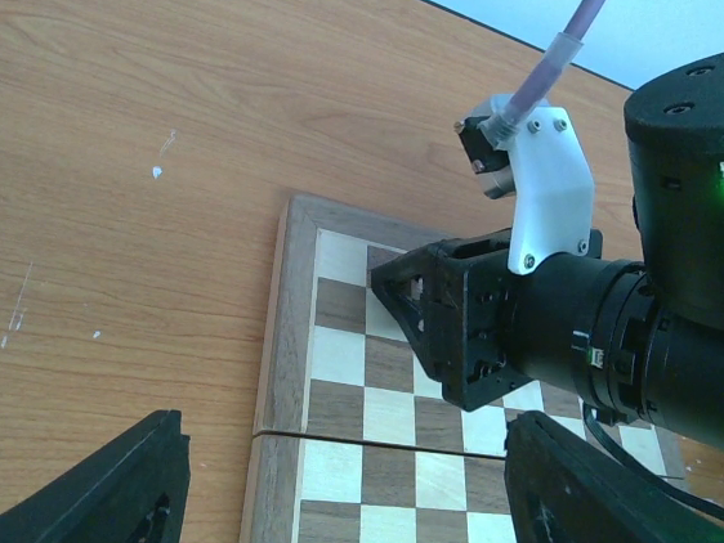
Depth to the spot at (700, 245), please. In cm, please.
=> 13.1 centimeters.
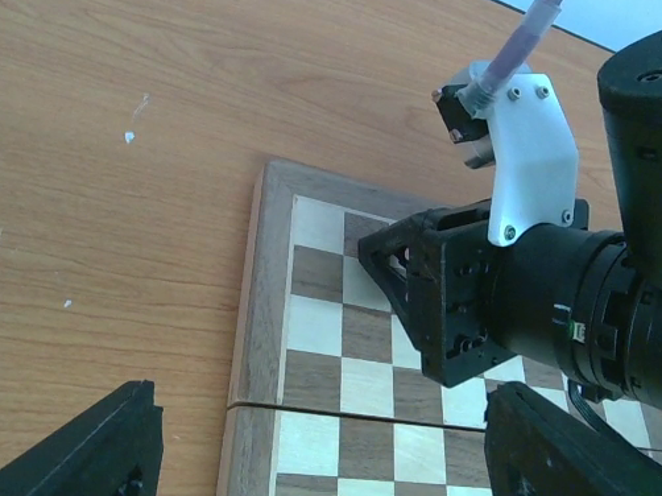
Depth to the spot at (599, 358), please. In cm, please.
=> 17.6 centimeters.
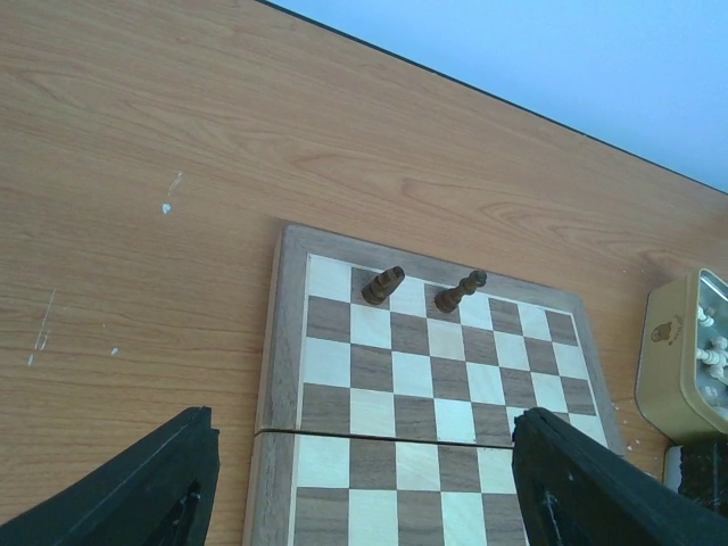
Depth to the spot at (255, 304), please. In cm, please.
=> 30.9 centimeters.
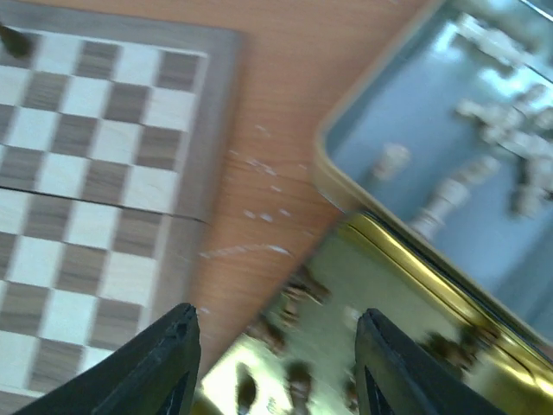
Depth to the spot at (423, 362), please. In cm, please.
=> 6.3 centimeters.
